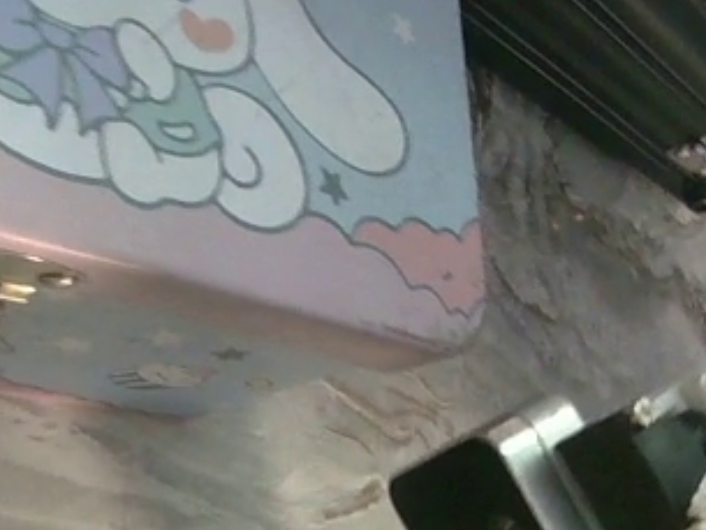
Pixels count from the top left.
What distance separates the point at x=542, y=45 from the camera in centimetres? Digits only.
32.7
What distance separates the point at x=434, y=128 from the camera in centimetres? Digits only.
16.6
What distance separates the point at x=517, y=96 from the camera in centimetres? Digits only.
36.2
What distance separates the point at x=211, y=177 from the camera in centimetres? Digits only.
12.2
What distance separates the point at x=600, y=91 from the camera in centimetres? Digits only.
35.3
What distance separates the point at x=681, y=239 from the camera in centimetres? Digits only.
44.6
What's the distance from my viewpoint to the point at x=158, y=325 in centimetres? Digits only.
13.4
